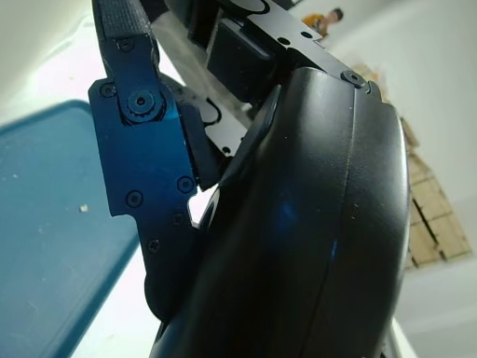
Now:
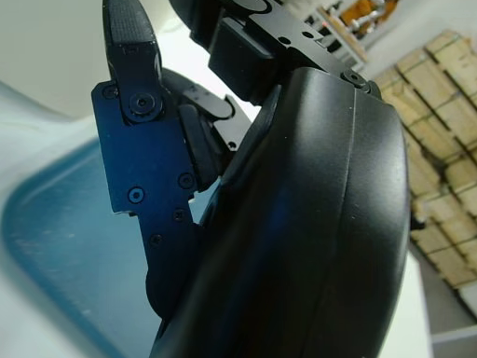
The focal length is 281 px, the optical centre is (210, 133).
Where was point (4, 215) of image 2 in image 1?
out of view
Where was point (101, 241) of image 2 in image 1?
out of view
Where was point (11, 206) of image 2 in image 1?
out of view
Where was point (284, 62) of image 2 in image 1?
on the gripper
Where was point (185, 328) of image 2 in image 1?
on the gripper
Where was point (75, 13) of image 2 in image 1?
out of view
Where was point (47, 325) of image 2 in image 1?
out of view
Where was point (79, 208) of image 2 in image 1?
out of view
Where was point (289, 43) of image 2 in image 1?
on the gripper
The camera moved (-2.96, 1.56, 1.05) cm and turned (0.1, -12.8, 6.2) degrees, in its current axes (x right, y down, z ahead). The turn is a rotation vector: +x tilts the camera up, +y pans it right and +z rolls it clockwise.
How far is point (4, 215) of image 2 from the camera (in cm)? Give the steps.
In image 1: out of view, so can't triangulate
Estimated depth ≈ 17.7 cm
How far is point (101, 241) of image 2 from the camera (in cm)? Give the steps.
In image 1: out of view, so can't triangulate
Estimated depth ≈ 20.6 cm
